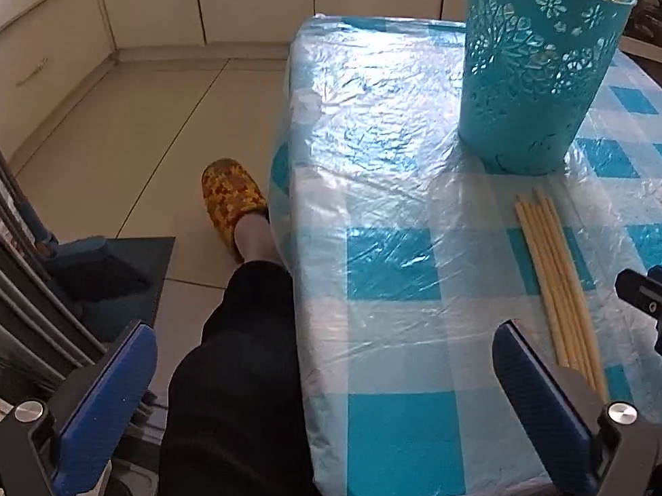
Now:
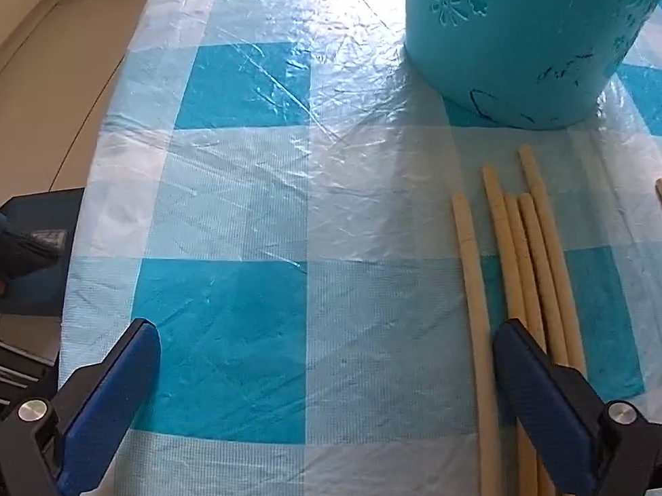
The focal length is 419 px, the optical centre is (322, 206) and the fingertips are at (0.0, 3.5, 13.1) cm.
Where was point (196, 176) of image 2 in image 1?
[365, 191]
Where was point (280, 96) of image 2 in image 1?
[397, 155]
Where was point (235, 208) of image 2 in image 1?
[390, 206]
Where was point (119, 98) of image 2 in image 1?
[305, 150]
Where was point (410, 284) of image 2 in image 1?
[476, 238]
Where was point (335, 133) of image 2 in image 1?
[431, 175]
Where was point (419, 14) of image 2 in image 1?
[469, 116]
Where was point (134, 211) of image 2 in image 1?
[335, 206]
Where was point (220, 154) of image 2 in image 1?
[375, 182]
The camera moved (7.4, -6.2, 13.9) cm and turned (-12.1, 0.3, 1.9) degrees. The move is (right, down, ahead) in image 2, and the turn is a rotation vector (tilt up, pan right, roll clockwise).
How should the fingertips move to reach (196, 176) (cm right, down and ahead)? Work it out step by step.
Same point in image 1: (365, 191)
Lens distortion: small
Without the rotation = (365, 191) rotated by (12.1, -0.3, -1.9) degrees = (362, 99)
Disparity in x = 362 - 196 = 166 px
Pixels from centre = 362 - 322 = 40 px
Depth = (focal length × move right - pixels from centre × move ahead) / disparity = (419 × 7.4 - 40 × 13.9) / 166 = (3100.6 - 556) / 166 = 2544.6 / 166 = 15.3 cm
Right of the camera = (x - centre x) × depth / focal length = (196 - 322) × 15.3 / 419 = -4.6 cm
Down from the camera = (y - centre y) × depth / focal length = (176 - 206) × 15.3 / 419 = -1.1 cm
From the fingertips = (right, down, depth) - fingertips = (-4.6, -1.1, 15.3) - (0.0, 3.5, 13.1) = (-4.6, -4.6, 2.2) cm
Between the fingers? no
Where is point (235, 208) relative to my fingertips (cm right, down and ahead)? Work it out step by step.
Same point in image 1: (390, 206)
Lens distortion: small
Without the rotation = (390, 206) rotated by (12.1, -0.3, -1.9) degrees = (388, 114)
Disparity in x = 388 - 235 = 153 px
Pixels from centre = 388 - 322 = 66 px
Depth = (focal length × move right - pixels from centre × move ahead) / disparity = (419 × 7.4 - 66 × 13.9) / 153 = (3100.6 - 917.4) / 153 = 2183.2 / 153 = 14.3 cm
Right of the camera = (x - centre x) × depth / focal length = (235 - 322) × 14.3 / 419 = -3.0 cm
Down from the camera = (y - centre y) × depth / focal length = (208 - 206) × 14.3 / 419 = 0.1 cm
From the fingertips = (right, down, depth) - fingertips = (-3.0, 0.1, 14.3) - (0.0, 3.5, 13.1) = (-3.0, -3.4, 1.2) cm
Between the fingers? no
